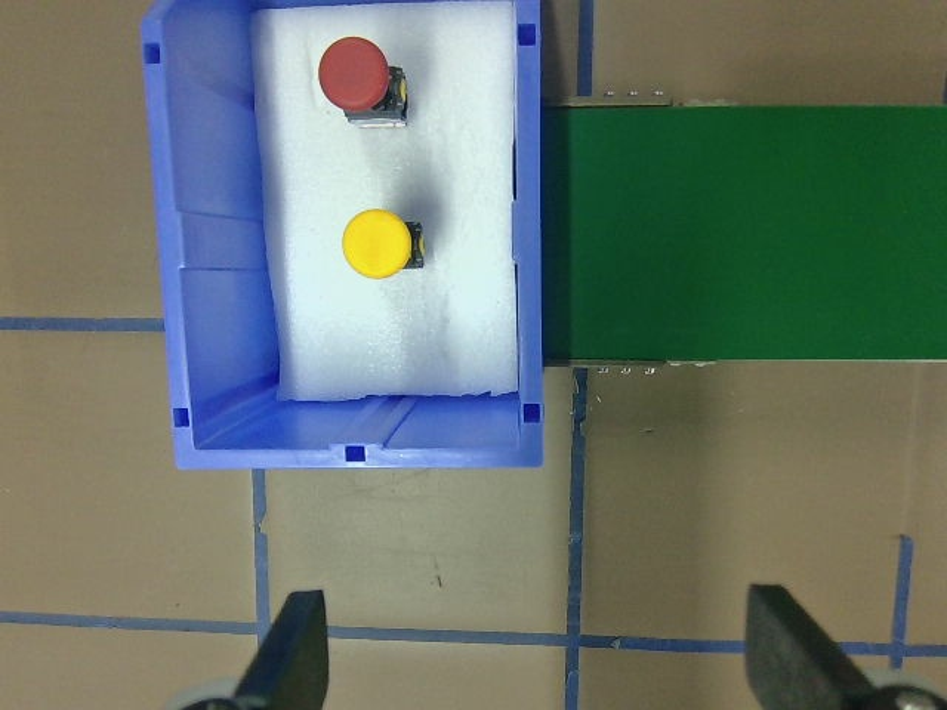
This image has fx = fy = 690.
**In the robot's view, is the yellow cap located at (x=376, y=240) narrower than 0.02 metres?
1) No 2) Yes**
1)

**With respect to the yellow cap located at (x=376, y=240), what is the relative position of the red button located at (x=352, y=67) along the camera's left/right, up/down and forward/back axes?
1) 0.01 metres left; 0.09 metres up; 0.01 metres back 2) 0.01 metres left; 0.09 metres down; 0.01 metres back**
1)

**Would the robot find the red button too wide for its fingers, which open to 0.02 metres?
1) No 2) Yes**
2)

